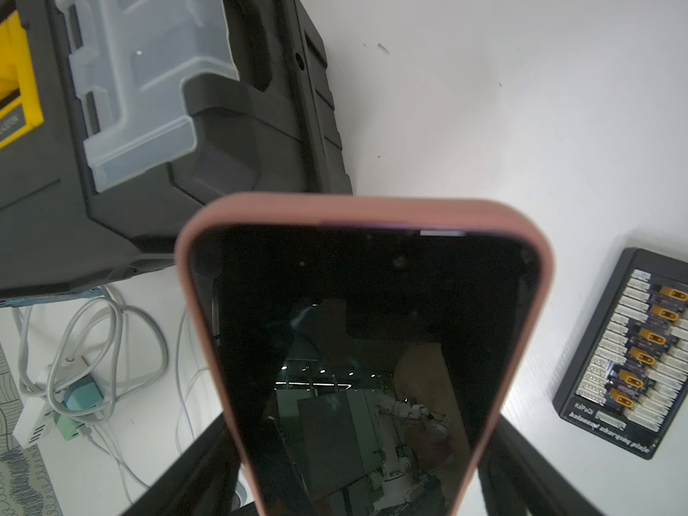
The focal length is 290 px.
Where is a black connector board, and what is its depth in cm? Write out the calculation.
Pixel: (667, 302)
Edges: (603, 438), (687, 263)
Size in pixels = √((687 - 603)² + (438 - 263)²) = 194 px
Actual size ≈ 14.0 cm
Depth = focal length · actual size / size in pixels = 290 · 14.0 / 194 = 20.9 cm
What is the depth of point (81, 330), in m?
0.473
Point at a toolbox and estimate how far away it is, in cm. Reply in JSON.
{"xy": [120, 111], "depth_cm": 15.8}
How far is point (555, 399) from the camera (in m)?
0.258
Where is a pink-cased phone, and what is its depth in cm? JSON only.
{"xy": [488, 218], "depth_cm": 5.4}
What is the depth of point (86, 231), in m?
0.178
